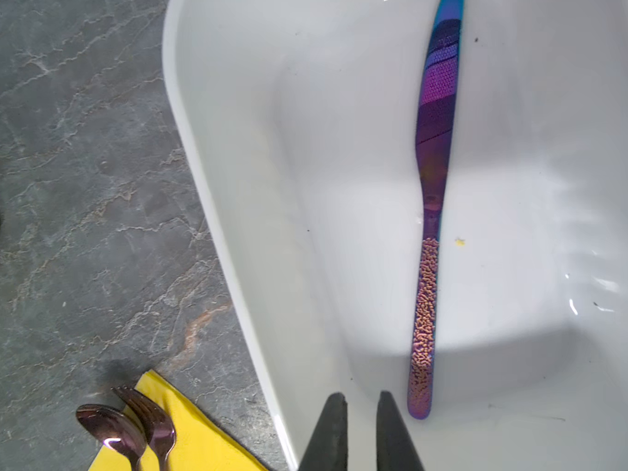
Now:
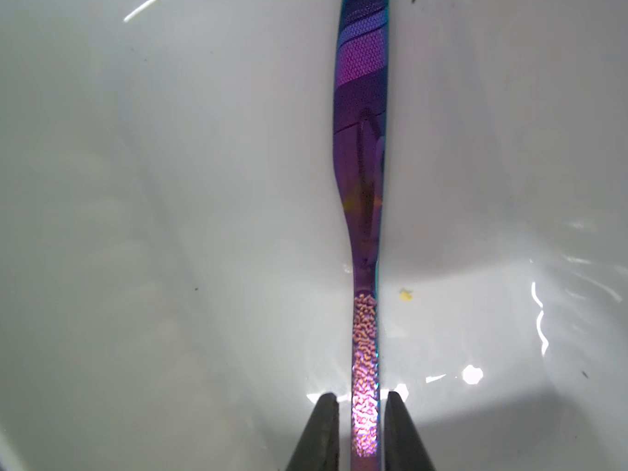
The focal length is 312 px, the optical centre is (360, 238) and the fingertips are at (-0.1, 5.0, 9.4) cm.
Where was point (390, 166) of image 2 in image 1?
[454, 148]
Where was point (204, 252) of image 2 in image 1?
[317, 203]
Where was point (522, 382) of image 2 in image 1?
[547, 317]
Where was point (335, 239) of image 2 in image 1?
[411, 199]
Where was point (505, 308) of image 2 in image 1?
[535, 257]
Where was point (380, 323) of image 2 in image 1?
[440, 261]
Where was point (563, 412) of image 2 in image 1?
[580, 344]
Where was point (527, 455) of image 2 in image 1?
[550, 382]
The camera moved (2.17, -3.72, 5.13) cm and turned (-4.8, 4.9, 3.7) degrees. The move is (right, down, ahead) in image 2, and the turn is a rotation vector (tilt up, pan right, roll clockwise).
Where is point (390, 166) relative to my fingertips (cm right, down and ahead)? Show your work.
Same point in image 1: (454, 148)
Lens distortion: small, but non-square pixels can throw off triangulation
Depth by eye ≈ 11.6 cm
Right of the camera ≈ 1.1 cm
Down from the camera ≈ -2.5 cm
Offset = (right, down, depth) - fingertips = (1.1, -2.5, 11.6) - (-0.1, 5.0, 9.4) = (1.2, -7.5, 2.2) cm
Between the fingers? no
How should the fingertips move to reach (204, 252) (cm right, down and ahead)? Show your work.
Same point in image 1: (317, 203)
Lens distortion: small
Corrected for the turn = (317, 203) rotated by (4.8, -4.9, -3.7) degrees = (286, 179)
Parallax in x = 286 - 204 = 82 px
Pixels from centre = 286 - 360 = -74 px
Depth = (focal length · move right - pixels from centre · move ahead) / parallax = (312 · 2.17 - (-74) · 5.13) / 82 = (677.04 - (-379.62)) / 82 = 1056.66 / 82 = 12.9 cm
Right of the camera = (x - centre x) · depth / focal length = (204 - 360) · 12.9 / 312 = -6.5 cm
Down from the camera = (y - centre y) · depth / focal length = (252 - 238) · 12.9 / 312 = 0.6 cm
Offset = (right, down, depth) - fingertips = (-6.5, 0.6, 12.9) - (-0.1, 5.0, 9.4) = (-6.4, -4.4, 3.5) cm
Between the fingers? no
